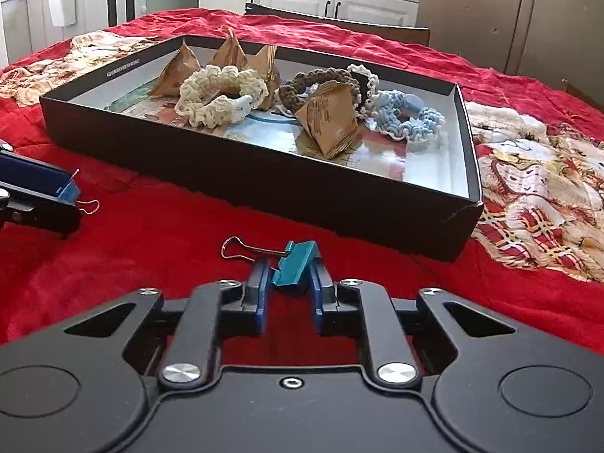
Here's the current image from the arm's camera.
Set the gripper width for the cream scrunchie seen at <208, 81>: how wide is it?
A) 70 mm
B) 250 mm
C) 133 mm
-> A
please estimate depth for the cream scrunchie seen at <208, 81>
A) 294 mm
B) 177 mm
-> A
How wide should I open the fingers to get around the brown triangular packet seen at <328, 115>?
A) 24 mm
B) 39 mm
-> B
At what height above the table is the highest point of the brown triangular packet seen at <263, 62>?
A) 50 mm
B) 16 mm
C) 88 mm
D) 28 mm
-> A
